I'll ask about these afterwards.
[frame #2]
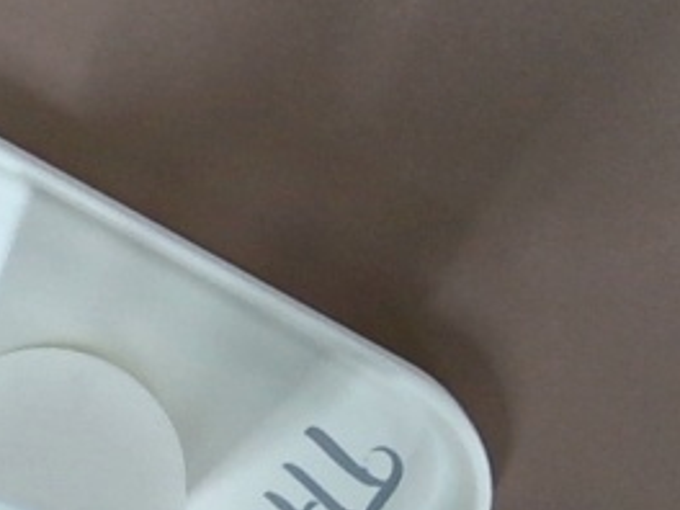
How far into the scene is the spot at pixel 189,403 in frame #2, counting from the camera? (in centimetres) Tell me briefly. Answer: 21.4 centimeters, roughly.
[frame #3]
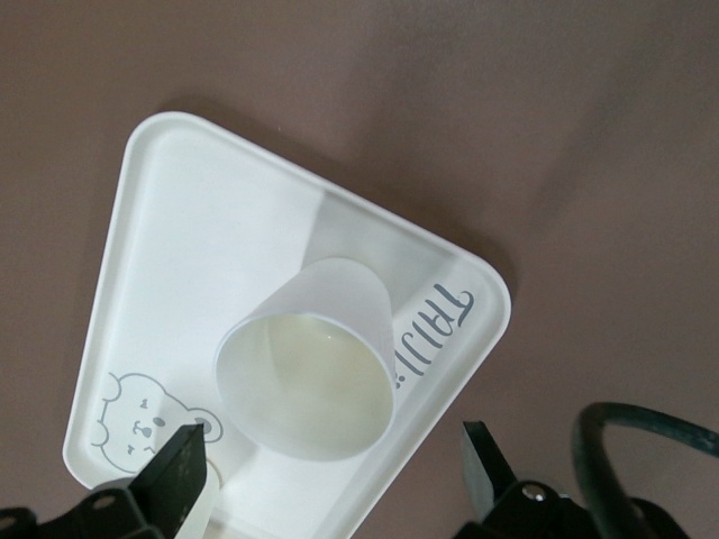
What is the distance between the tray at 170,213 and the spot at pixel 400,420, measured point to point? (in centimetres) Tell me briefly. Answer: Roughly 18.6 centimeters in a straight line.
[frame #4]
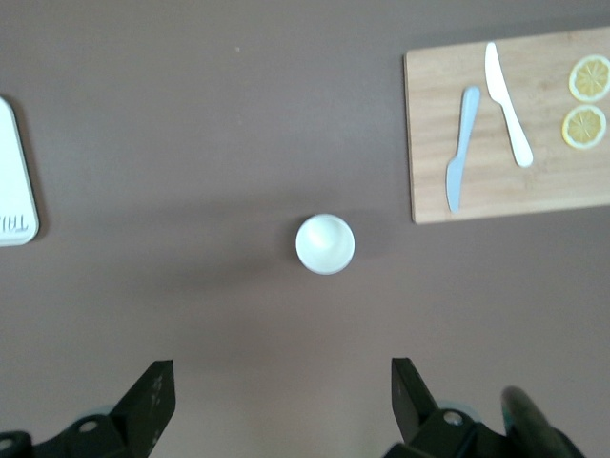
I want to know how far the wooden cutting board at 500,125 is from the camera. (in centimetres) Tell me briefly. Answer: About 51.5 centimeters.
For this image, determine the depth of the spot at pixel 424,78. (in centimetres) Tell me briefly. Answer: Roughly 50.5 centimeters.
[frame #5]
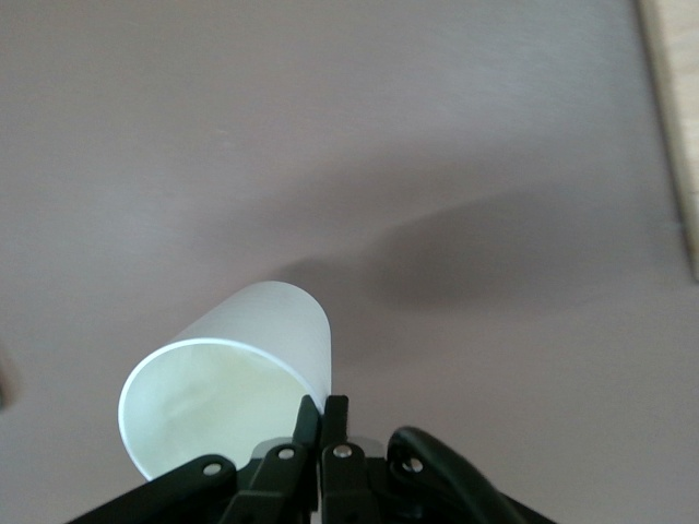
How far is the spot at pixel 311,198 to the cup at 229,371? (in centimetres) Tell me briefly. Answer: 12.0 centimeters or so.
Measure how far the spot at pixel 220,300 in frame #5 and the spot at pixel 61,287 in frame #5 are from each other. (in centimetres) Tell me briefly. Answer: Just about 14.4 centimeters.
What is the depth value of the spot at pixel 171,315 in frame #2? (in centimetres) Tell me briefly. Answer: Close to 20.7 centimeters.
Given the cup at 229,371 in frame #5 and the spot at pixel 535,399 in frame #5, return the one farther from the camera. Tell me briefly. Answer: The spot at pixel 535,399 in frame #5 is further.
